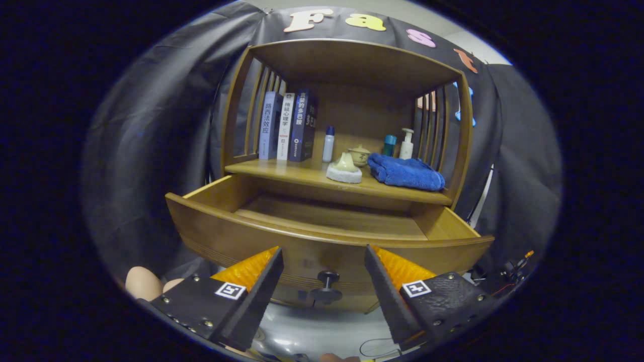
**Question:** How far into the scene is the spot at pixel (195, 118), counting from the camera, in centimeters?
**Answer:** 46.7

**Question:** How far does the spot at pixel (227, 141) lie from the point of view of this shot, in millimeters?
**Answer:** 314

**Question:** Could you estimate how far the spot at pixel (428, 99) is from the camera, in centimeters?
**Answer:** 39.4

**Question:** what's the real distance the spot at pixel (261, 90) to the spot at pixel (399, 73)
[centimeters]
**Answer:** 42.8

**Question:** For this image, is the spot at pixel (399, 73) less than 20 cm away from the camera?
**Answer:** no

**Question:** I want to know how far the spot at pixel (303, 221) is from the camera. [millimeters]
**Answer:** 362

